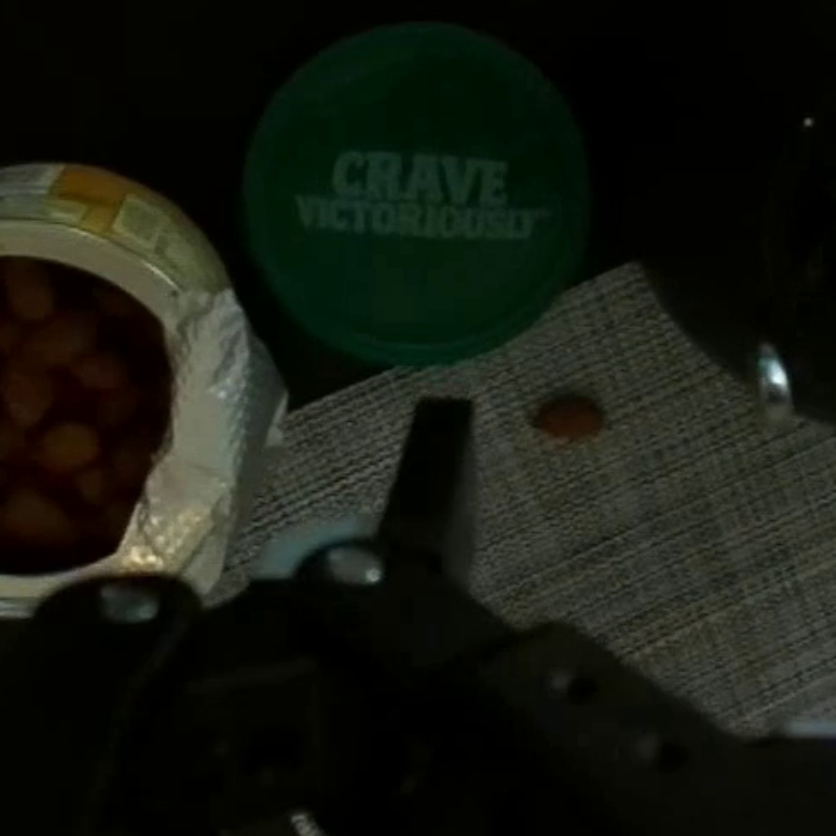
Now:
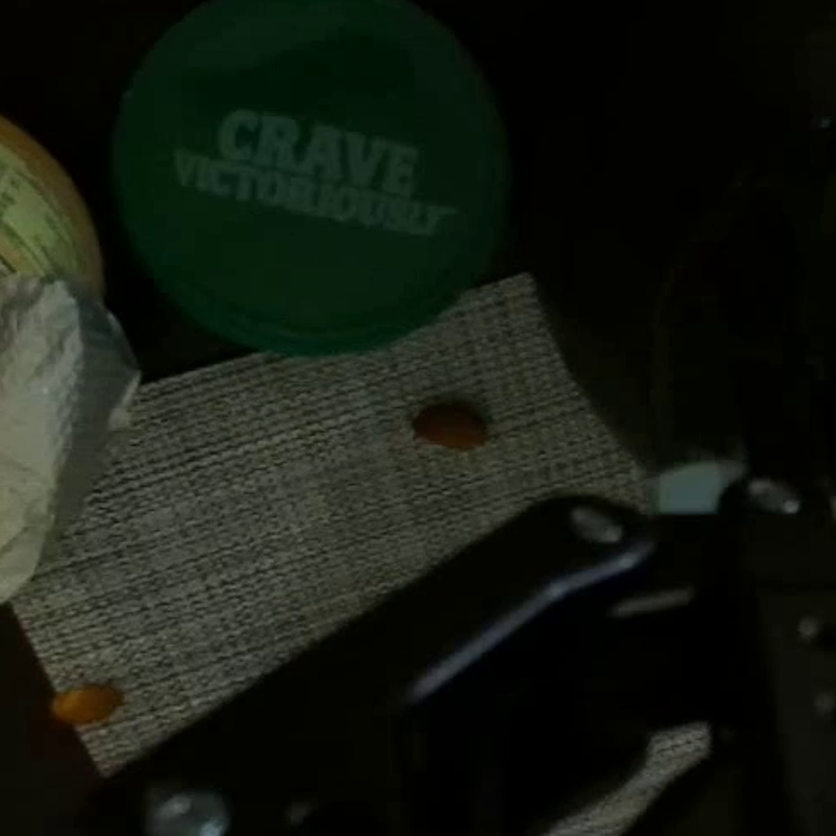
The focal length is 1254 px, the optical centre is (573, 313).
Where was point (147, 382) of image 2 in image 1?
[293, 408]
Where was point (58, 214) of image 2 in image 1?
[203, 259]
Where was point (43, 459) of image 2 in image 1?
[226, 460]
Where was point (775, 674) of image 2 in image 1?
on the gripper
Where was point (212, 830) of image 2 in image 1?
on the gripper
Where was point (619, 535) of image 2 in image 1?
on the gripper
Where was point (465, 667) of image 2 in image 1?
on the gripper
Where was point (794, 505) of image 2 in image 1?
on the gripper
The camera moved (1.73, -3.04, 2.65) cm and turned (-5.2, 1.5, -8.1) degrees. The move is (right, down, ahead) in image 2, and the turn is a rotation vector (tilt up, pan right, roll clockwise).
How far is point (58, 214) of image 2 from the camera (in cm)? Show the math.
Match in image 1: (203, 259)
Lens distortion: small
Corrected for the turn = (203, 259) rotated by (5.2, -1.5, 8.1) degrees = (183, 89)
Shift in x = 183 - 58 = 125 px
Pixels from centre = 183 - 573 = -390 px
Depth = (focal length · move right - pixels from centre · move ahead) / shift = (1254 · 1.73 - (-390) · 2.65) / 125 = (2169.42 - (-1033.5)) / 125 = 3202.92 / 125 = 25.6 cm
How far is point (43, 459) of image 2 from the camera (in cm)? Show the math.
Match in image 1: (226, 460)
Lens distortion: small
Corrected for the turn = (226, 460) rotated by (5.2, -1.5, 8.1) degrees = (183, 294)
Shift in y = 294 - 459 = -165 px
Pixels from centre = 294 - 313 = -19 px
Depth = (focal length · move down - pixels from centre · move ahead) / shift = (1254 · (-3.04) - (-19) · 2.65) / (-165) = (-3812.16 - (-50.35)) / (-165) = -3761.81 / (-165) = 22.8 cm
